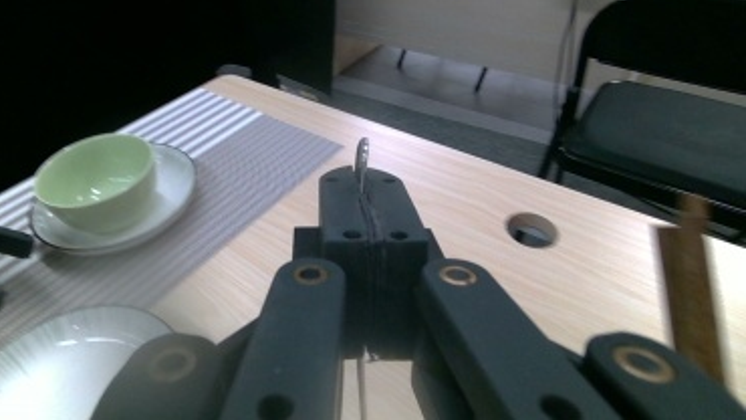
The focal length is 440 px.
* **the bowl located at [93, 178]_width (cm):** 12
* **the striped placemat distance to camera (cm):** 58
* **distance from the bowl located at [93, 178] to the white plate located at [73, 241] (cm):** 8
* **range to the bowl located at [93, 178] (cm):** 50
